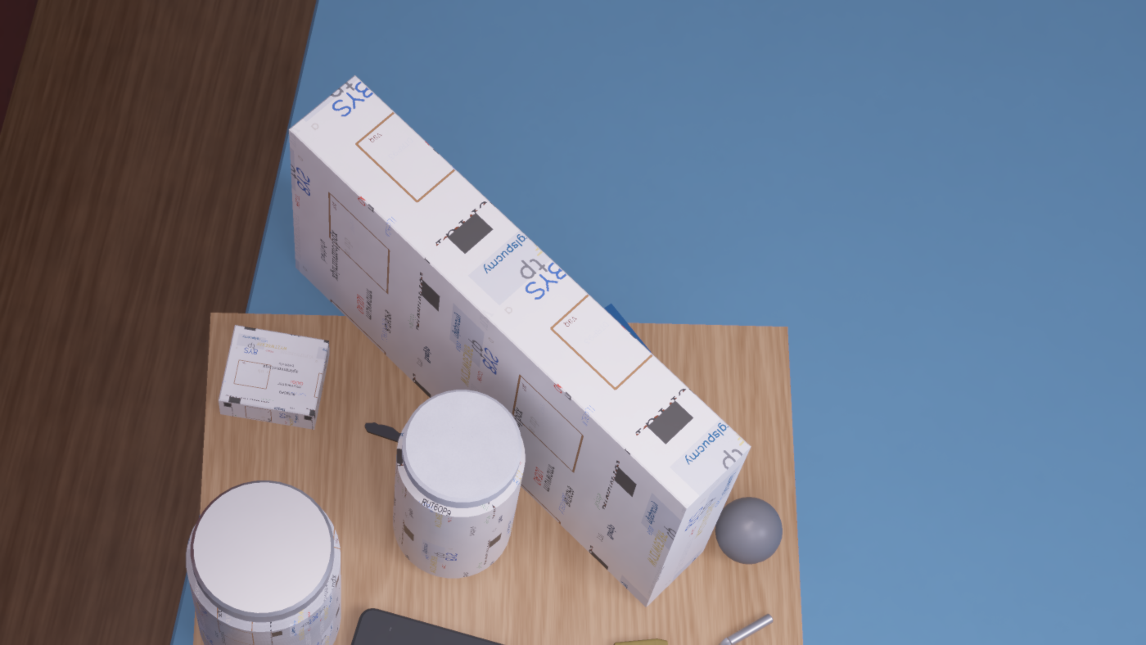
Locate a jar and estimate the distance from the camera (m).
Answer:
(265, 568), 1.359 m

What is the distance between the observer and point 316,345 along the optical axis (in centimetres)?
154.1

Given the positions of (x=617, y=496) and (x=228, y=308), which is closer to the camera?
(x=617, y=496)

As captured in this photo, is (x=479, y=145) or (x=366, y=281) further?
(x=479, y=145)

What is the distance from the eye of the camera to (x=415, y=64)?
1657 millimetres

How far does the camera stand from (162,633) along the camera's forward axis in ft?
7.112

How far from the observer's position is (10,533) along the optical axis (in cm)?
219.1

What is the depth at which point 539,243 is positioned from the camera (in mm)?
1612

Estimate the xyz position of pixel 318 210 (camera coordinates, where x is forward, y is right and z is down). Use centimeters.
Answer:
(146.9, -15.7, -6.9)

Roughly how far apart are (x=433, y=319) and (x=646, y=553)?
0.191 meters

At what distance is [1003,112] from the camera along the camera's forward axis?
168.3 cm

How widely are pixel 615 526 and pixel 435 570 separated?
0.125 metres

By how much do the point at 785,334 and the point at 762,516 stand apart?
0.151 meters

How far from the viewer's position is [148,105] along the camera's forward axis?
2372 millimetres

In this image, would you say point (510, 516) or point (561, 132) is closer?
point (510, 516)

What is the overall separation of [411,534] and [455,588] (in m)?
0.069

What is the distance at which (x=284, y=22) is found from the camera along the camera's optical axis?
242.1 centimetres

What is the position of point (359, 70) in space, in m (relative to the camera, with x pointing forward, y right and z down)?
(1.651, -0.147, -0.174)
